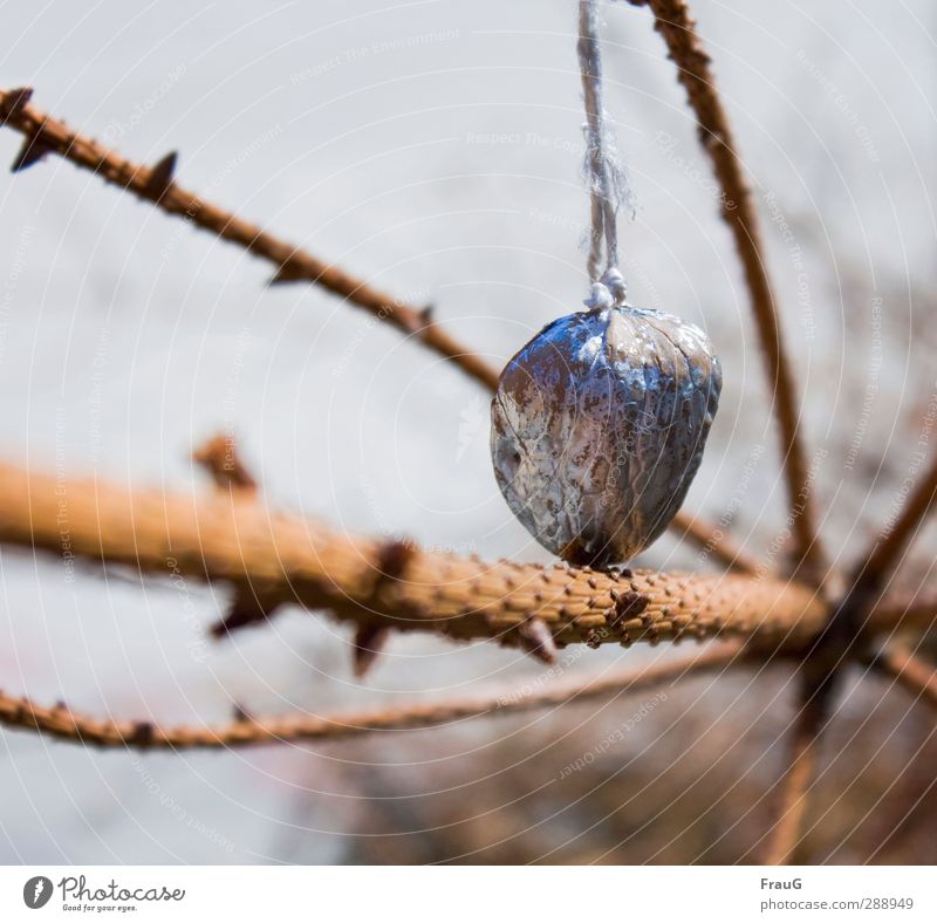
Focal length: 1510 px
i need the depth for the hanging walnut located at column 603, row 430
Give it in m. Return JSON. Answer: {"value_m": 0.210}
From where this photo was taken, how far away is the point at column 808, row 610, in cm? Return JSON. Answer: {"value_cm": 29.6}
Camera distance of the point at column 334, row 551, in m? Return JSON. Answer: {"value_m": 0.165}
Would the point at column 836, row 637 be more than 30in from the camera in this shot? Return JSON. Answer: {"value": false}
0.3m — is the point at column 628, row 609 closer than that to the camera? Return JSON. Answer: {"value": true}
